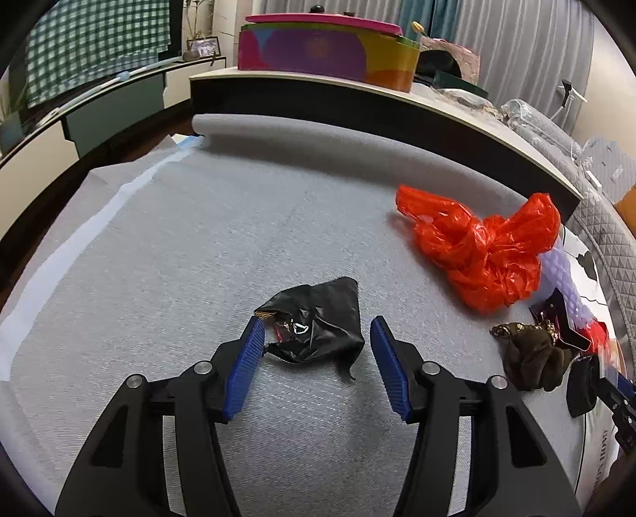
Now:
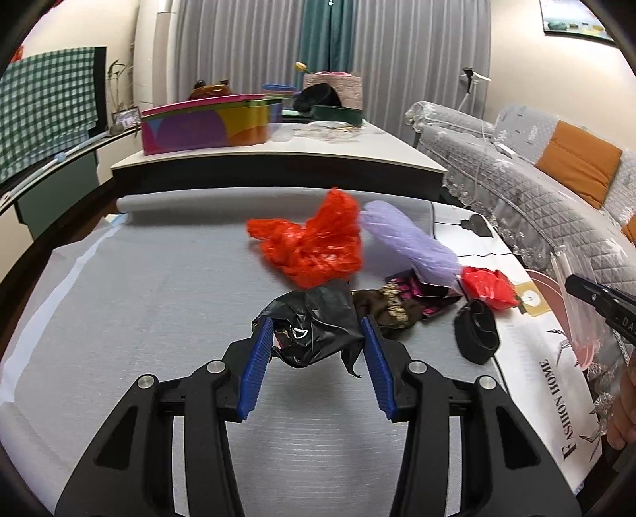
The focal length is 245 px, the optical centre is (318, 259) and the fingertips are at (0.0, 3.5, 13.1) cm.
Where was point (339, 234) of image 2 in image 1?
[532, 253]
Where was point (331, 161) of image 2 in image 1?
[481, 138]
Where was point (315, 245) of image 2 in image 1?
[506, 258]
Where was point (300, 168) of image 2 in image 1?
[442, 135]
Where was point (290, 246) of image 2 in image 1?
[480, 250]
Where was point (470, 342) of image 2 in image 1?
[580, 396]
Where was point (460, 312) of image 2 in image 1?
[574, 363]
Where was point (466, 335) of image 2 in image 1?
[580, 388]
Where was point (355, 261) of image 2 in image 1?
[533, 290]
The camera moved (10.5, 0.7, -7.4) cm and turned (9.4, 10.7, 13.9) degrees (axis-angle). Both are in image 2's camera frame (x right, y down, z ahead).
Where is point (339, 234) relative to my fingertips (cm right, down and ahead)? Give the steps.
In image 1: (532, 253)
Lens distortion: too large to triangulate
Estimated depth: about 22.7 cm
Right of the camera = (x - centre x) * depth / focal length = (339 - 318) * 22.7 / 245 = 1.9 cm
Down from the camera = (y - centre y) * depth / focal length = (234 - 259) * 22.7 / 245 = -2.3 cm
Offset = (right, down, depth) - fingertips = (1.9, -2.3, 22.7) - (0.0, 3.5, 13.1) = (1.9, -5.8, 9.6) cm
Between the fingers? no
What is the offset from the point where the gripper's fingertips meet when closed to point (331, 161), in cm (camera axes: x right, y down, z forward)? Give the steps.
In image 1: (481, 138)
Lens distortion: too large to triangulate
Estimated depth: about 33.2 cm
Right of the camera: about 1.9 cm
Down from the camera: about -14.1 cm
Offset = (right, down, depth) - fingertips = (1.9, -14.1, 33.2) - (0.0, 3.5, 13.1) = (1.9, -17.6, 20.1) cm
Between the fingers? no
